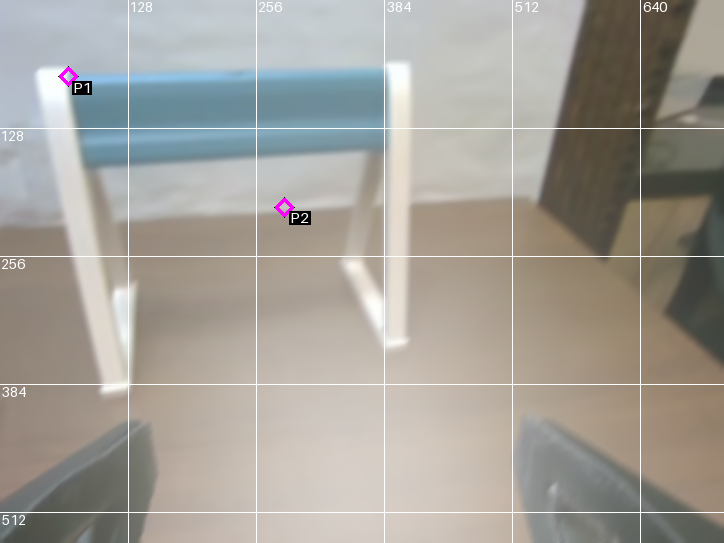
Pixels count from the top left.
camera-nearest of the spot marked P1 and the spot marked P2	The spot marked P1
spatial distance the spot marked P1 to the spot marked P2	43.0 cm
